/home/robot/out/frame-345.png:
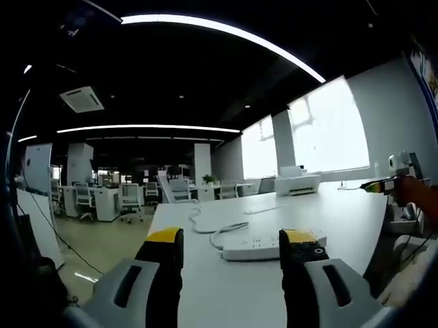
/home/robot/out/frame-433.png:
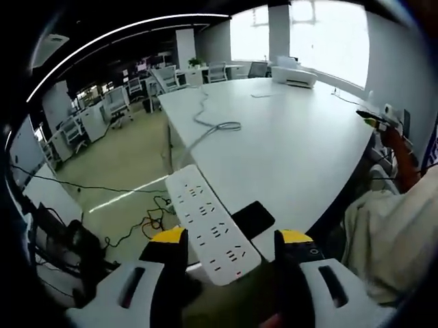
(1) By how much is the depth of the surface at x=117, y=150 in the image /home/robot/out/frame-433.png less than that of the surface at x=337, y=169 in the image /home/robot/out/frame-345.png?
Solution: 0.40 m
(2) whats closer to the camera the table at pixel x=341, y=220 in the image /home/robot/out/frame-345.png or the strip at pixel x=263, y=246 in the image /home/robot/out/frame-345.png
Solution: the strip
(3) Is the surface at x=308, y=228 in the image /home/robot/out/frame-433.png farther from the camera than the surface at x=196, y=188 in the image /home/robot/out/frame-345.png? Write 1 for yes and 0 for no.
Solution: 0
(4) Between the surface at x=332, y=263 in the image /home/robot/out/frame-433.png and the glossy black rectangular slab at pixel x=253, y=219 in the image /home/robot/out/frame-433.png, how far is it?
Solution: 0.16 m
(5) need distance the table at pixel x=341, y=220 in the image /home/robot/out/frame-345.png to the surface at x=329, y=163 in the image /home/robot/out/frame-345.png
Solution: 2.53 m
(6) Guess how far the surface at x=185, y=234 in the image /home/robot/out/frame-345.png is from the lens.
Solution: 0.41 m
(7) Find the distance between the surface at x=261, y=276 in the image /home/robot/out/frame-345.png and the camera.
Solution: 0.19 m
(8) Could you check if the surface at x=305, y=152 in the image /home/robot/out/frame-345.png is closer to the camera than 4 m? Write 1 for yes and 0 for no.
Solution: 1
